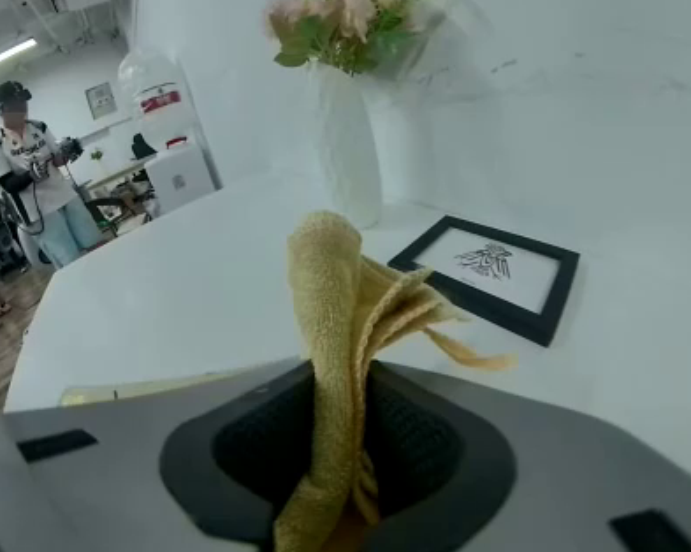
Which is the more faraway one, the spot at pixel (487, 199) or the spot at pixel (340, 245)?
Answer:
spot at pixel (487, 199)
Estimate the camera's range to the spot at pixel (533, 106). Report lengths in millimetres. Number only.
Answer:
184
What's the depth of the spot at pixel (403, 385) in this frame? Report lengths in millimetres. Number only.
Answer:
88
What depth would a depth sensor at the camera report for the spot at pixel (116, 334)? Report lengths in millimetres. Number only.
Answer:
266
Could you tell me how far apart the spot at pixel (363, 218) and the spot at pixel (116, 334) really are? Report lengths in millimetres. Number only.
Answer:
338
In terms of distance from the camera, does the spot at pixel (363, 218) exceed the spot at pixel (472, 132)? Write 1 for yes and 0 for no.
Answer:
1
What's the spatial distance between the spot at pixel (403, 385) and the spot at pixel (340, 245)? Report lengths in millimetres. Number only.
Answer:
59
